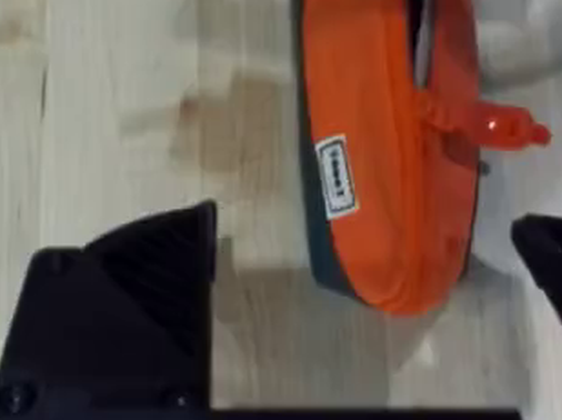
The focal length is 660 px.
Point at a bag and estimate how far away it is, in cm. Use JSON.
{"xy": [397, 84], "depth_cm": 25.9}
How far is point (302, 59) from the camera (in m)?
0.37
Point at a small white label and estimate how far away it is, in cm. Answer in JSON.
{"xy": [337, 173], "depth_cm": 30.6}
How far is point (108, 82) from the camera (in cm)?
38.1
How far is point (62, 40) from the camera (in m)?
0.39
